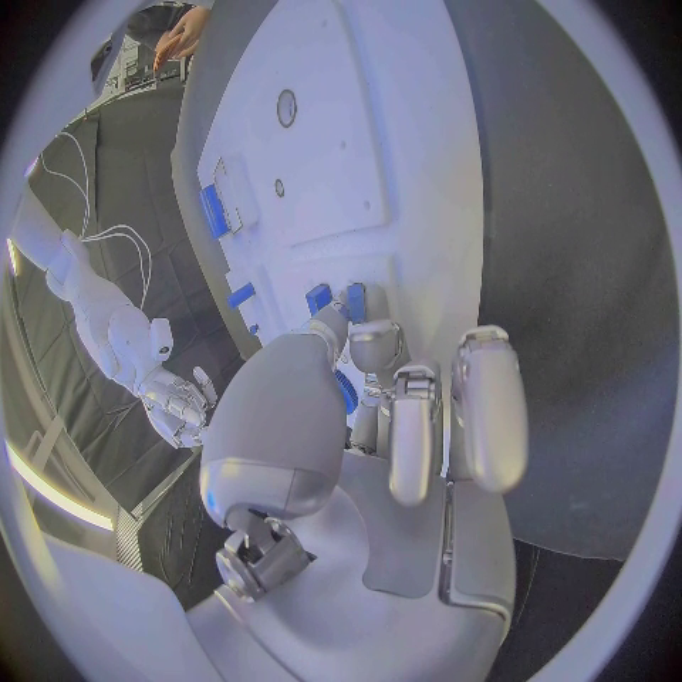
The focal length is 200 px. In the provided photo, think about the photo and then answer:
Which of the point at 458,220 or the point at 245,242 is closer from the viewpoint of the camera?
the point at 458,220

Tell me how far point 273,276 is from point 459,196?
0.199 metres

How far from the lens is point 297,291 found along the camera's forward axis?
196 millimetres

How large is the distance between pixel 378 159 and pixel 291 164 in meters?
0.071

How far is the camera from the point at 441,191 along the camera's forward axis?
0.252 ft

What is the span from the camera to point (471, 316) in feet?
0.316

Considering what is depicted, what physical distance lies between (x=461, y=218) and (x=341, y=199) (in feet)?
0.230

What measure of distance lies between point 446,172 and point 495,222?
0.101 ft

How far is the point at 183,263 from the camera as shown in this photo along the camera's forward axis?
938 mm

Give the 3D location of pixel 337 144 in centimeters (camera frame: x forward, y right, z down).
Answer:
(9.1, -0.4, -9.3)

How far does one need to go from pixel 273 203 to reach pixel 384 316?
127 millimetres

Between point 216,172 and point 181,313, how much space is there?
114.0 cm

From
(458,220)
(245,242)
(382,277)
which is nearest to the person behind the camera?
(458,220)

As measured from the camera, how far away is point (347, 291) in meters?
0.137

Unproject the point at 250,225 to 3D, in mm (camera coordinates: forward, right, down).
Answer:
(181, -101, -102)

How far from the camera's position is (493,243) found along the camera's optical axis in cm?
7.6

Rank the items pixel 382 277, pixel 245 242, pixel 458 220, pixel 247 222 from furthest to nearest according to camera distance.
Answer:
pixel 245 242 > pixel 247 222 > pixel 382 277 > pixel 458 220

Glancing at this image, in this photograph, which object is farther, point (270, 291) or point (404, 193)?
point (270, 291)

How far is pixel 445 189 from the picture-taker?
75 millimetres

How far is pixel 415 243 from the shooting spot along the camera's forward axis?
3.88 inches

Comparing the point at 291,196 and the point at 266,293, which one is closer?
the point at 291,196

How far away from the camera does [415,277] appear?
10.8 cm

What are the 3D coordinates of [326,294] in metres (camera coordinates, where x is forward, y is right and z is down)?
(0.150, -0.014, -0.030)
